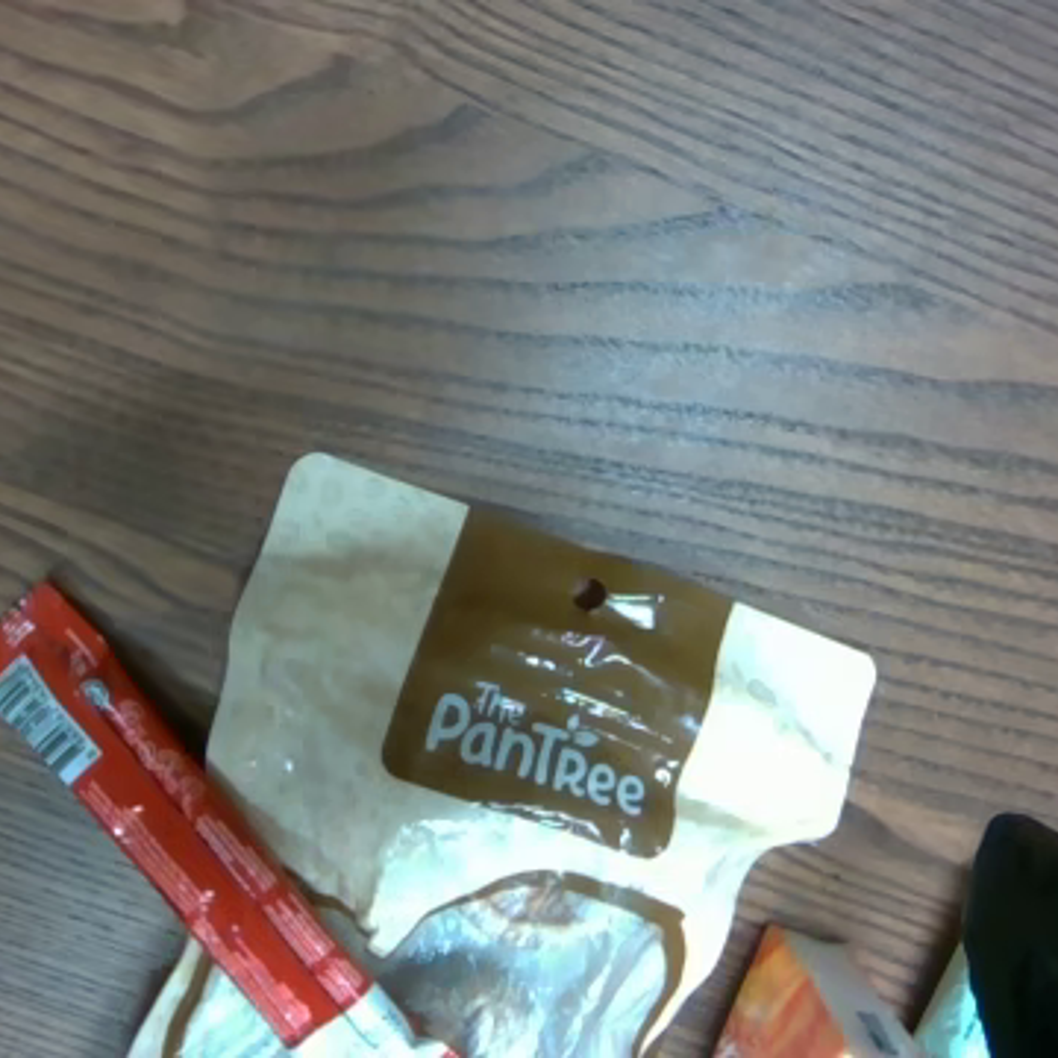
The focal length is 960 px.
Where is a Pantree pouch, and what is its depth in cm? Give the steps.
Position in the image: (524, 739)
Opposite edges: (223, 695), (745, 875)
Size in pixels = √((745 − 223)² + (875 − 695)²) = 552 px
Physical size ≈ 13.5 cm
Depth = focal length × physical size ÷ size in pixels = 960 × 13.5 ÷ 552 = 23.5 cm
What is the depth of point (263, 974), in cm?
22.4
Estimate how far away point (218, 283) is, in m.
0.224
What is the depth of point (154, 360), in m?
0.227
